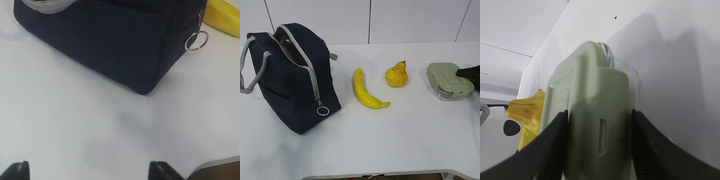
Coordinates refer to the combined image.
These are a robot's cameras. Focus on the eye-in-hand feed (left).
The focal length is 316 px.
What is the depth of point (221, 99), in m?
0.369
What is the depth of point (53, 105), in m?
0.342
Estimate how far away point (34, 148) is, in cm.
30.7
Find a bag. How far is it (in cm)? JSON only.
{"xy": [121, 28], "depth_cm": 30.4}
